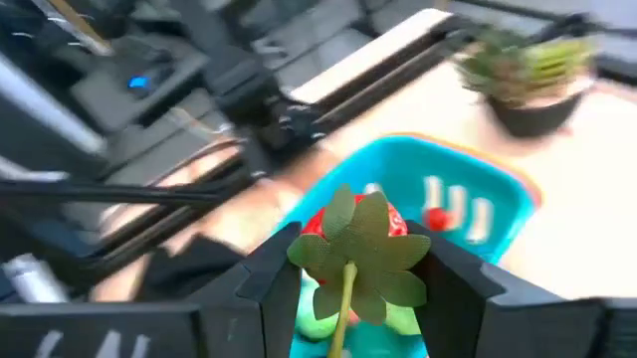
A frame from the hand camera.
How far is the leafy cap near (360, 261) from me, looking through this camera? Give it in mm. 85 mm
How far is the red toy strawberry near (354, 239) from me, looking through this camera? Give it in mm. 84 mm
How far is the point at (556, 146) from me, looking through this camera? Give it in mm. 351 mm
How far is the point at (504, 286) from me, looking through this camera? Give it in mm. 63 mm
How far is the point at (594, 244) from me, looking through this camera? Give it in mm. 276 mm
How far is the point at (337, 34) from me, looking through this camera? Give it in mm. 2862 mm
